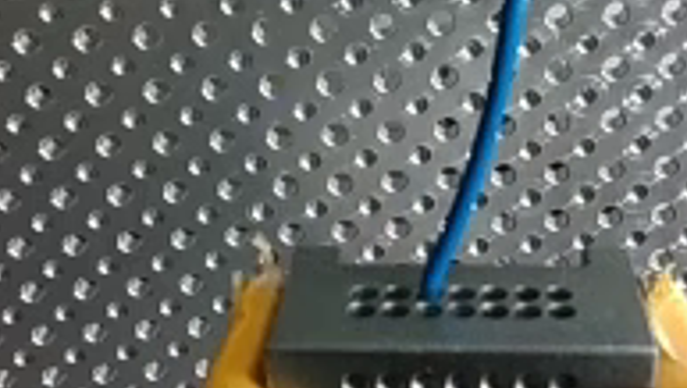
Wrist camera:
**Question:** Report the depth value at the surface at (382, 190). Report lengths in centimetres. Digits only.
**Answer:** 39.5

**Question:** distance camera the surface at (158, 350)
Report lengths in centimetres. Digits only.
**Answer:** 43.4

**Question:** Quick check: how far is the surface at (638, 211) from the surface at (382, 190) (centimetres)? Digits only.
**Answer:** 9.7

**Question:** Quick one: depth of the surface at (339, 44) (centimetres)? Digits only.
**Answer:** 36.8

**Question:** Tell me the distance from the camera to the surface at (638, 211). Report lengths in centimetres. Digits only.
**Answer:** 39.4

**Question:** How far into the scene is the surface at (275, 183), counting from the camera (centimetres)? Digits only.
**Answer:** 39.6

